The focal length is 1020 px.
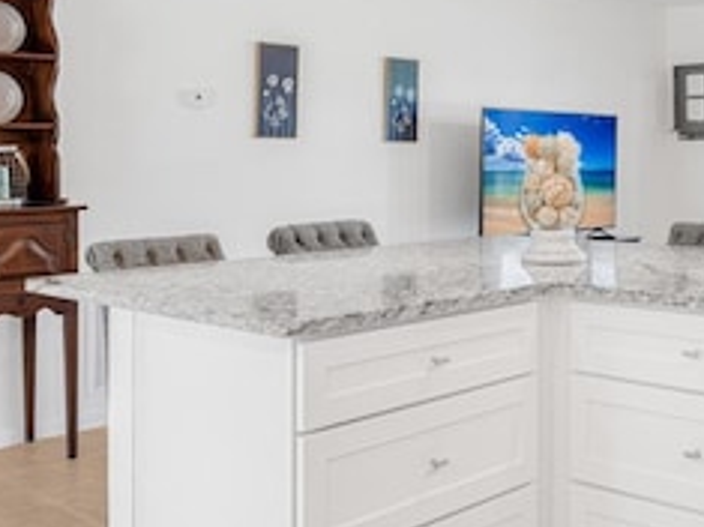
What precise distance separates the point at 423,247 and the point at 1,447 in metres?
2.16

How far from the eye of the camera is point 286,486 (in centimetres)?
215

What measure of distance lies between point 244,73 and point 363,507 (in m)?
3.40

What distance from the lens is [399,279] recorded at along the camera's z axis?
8.75 ft

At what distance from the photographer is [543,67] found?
6.73m

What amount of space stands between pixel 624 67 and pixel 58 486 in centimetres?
502

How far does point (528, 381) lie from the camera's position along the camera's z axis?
260cm

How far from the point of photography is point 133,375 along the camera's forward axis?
2566mm

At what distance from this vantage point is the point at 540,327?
2.62m

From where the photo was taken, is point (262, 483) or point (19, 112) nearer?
point (262, 483)

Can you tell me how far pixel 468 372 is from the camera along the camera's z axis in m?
2.44

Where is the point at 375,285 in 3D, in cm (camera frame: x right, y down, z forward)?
(7, 5, 256)

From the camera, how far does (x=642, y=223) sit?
25.0 ft

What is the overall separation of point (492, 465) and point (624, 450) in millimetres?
331

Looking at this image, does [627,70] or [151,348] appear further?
[627,70]

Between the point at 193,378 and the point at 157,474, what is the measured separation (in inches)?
11.2

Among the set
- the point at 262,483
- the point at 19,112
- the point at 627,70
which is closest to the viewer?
the point at 262,483

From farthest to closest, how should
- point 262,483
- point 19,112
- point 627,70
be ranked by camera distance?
point 627,70 → point 19,112 → point 262,483

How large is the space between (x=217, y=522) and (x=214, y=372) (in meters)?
0.32

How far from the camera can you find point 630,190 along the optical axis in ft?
24.6

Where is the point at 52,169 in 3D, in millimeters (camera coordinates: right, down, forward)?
(-1179, -394, 4476)

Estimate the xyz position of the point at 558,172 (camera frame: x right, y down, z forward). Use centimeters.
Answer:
(58, -26, 281)

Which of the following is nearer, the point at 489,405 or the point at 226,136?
the point at 489,405
